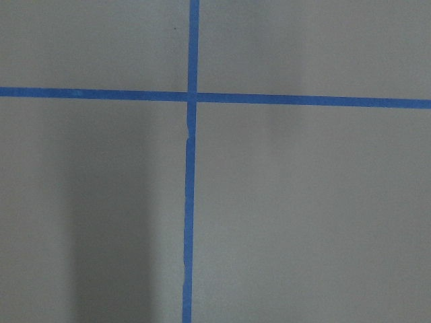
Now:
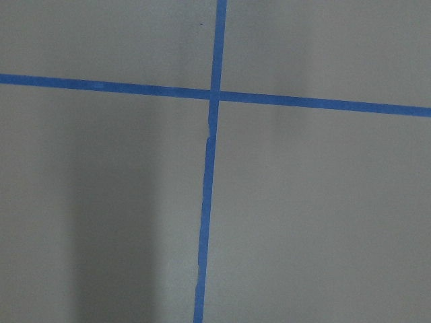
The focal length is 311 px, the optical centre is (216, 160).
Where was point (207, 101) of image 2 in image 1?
[185, 103]
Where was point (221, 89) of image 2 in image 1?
[198, 90]
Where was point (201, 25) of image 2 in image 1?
[175, 29]
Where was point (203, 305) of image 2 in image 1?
[190, 304]
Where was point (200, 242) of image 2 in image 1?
[185, 242]
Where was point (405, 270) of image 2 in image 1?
[390, 261]
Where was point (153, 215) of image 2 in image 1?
[138, 217]
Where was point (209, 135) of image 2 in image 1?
[188, 136]
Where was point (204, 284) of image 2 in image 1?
[191, 283]
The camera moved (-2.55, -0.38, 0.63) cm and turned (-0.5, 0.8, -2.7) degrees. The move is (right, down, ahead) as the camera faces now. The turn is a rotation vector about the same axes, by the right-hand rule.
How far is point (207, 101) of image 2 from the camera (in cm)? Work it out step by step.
Same point in image 1: (185, 103)
Lens distortion: small
Without the rotation = (185, 103) rotated by (0.5, -0.8, 2.7) degrees = (183, 99)
Shift in x = 183 - 207 = -24 px
Pixels from centre = 183 - 216 = -33 px
Depth = (focal length · move right - pixels from centre · move ahead) / shift = (311 · (-2.55) - (-33) · 0.63) / (-24) = (-793.05 - (-20.79)) / (-24) = -772.26 / (-24) = 32.2 cm
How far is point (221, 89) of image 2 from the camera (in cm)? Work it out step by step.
Same point in image 1: (198, 90)
Lens distortion: small
Without the rotation = (198, 90) rotated by (0.5, -0.8, 2.7) degrees = (197, 86)
Shift in x = 197 - 221 = -24 px
Pixels from centre = 197 - 216 = -19 px
Depth = (focal length · move right - pixels from centre · move ahead) / shift = (311 · (-2.55) - (-19) · 0.63) / (-24) = (-793.05 - (-11.97)) / (-24) = -781.08 / (-24) = 32.5 cm
